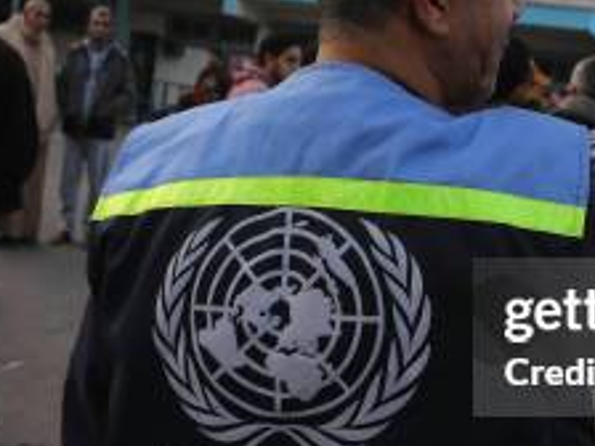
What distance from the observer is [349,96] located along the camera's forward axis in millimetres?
865

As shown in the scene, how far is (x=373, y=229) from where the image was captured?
2.63ft

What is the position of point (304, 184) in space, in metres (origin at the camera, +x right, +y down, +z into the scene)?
(0.01, -0.04, 0.82)

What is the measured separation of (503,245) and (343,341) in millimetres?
182

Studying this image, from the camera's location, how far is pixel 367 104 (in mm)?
857

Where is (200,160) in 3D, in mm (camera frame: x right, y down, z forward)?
(-106, -70, 893)

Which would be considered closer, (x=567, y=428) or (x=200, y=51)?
(x=567, y=428)

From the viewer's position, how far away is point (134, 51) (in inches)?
760

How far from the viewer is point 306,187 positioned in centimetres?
82

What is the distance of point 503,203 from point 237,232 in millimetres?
271

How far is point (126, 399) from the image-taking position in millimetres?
926

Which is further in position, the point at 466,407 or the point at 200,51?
the point at 200,51

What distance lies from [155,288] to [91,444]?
0.32 metres

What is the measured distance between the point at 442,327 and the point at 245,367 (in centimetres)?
20

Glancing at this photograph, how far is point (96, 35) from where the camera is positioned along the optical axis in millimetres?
6398

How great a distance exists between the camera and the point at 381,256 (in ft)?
2.63

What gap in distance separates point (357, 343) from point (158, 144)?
0.36m

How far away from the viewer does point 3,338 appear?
4.72 metres

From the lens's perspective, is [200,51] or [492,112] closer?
[492,112]

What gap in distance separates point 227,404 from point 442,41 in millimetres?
478

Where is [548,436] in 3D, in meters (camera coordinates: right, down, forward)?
(0.26, 0.22, 0.86)
